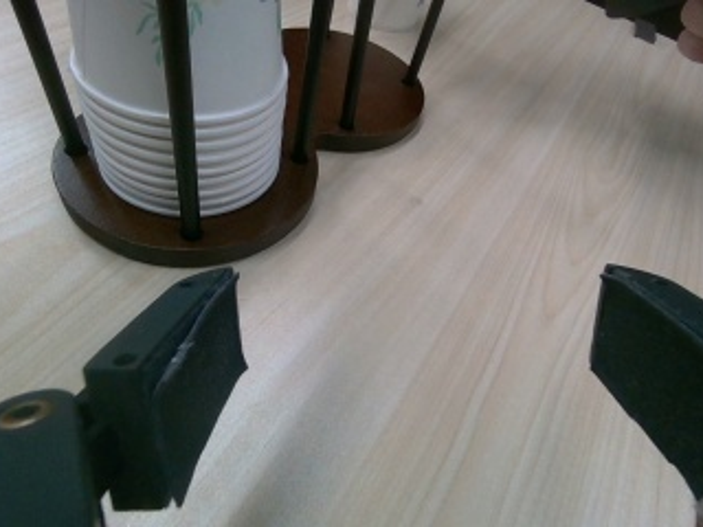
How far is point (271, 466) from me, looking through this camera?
14.6cm

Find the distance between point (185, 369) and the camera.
7.3cm

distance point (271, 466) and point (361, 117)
17.6cm

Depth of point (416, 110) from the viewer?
26.5cm

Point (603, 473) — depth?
16.3cm

